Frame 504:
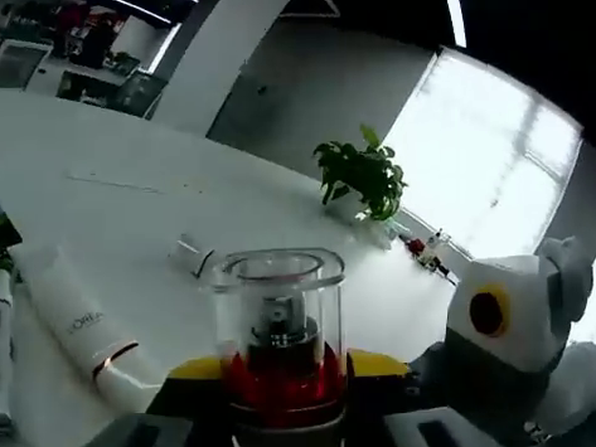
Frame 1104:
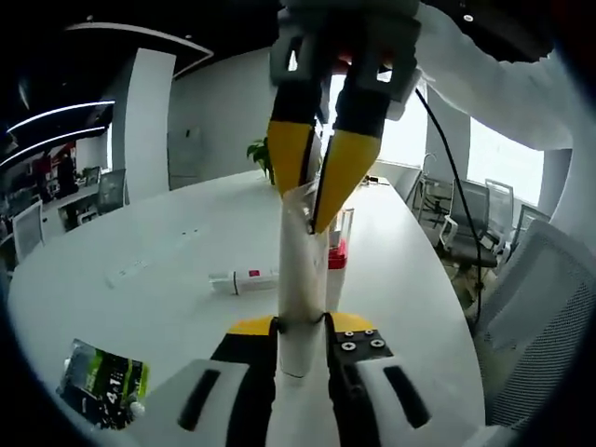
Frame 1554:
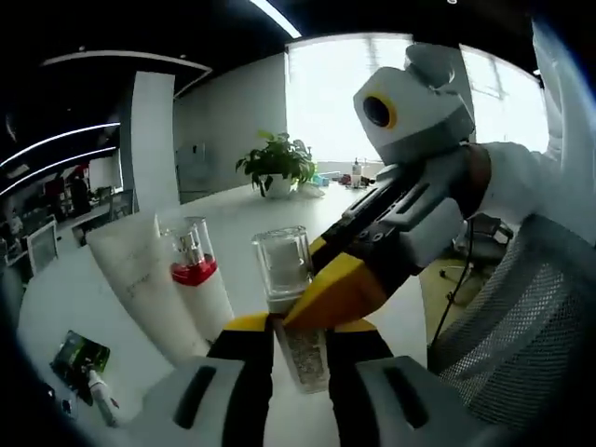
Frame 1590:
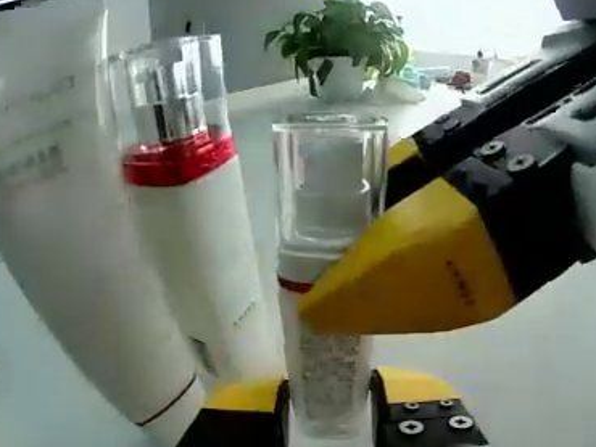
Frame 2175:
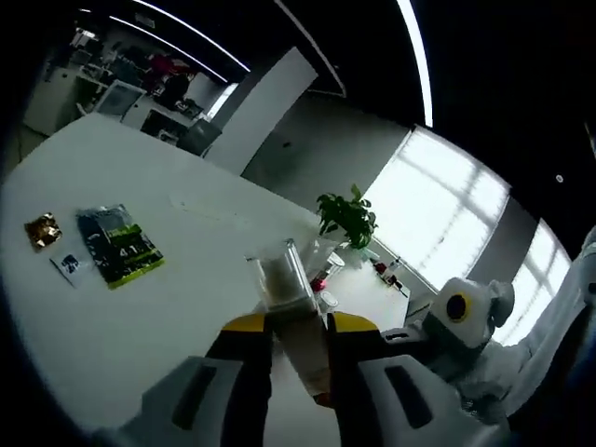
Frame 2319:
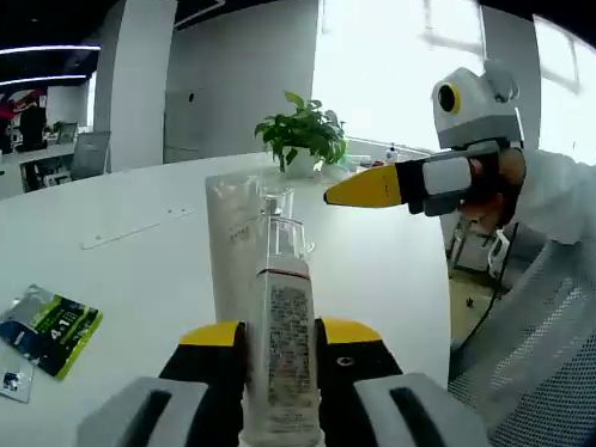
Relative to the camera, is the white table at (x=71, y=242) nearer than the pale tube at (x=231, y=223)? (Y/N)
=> N
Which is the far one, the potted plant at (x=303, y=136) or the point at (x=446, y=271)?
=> potted plant at (x=303, y=136)
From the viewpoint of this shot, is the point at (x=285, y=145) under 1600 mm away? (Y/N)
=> Y
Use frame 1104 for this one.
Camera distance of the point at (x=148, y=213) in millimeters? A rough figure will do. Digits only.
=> 557
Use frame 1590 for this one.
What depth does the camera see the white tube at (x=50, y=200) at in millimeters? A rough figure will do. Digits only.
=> 76
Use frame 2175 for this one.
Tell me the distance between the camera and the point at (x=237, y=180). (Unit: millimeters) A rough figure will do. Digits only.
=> 1018
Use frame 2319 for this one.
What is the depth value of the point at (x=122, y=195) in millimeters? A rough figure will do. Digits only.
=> 609
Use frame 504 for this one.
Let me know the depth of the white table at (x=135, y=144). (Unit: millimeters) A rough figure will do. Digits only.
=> 528
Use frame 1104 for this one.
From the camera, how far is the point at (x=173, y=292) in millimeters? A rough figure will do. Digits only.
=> 243
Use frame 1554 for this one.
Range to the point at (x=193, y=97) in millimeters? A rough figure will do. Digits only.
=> 2657
